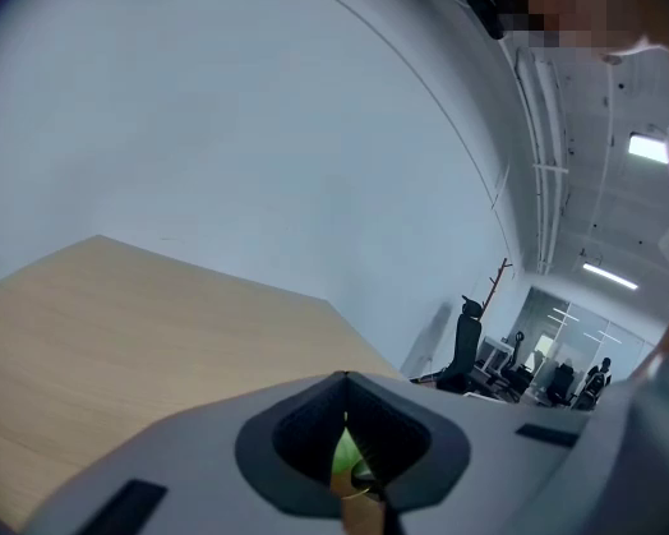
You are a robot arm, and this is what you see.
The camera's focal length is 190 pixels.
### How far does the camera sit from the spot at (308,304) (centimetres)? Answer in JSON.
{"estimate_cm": 78.2}

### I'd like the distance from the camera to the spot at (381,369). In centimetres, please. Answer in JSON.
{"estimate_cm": 51.0}

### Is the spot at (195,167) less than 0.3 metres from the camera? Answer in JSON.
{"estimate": false}

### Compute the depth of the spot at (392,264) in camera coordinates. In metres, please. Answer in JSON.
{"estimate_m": 1.101}

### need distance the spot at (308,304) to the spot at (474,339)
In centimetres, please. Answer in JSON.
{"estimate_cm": 155.9}

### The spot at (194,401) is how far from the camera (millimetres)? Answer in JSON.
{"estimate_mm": 200}

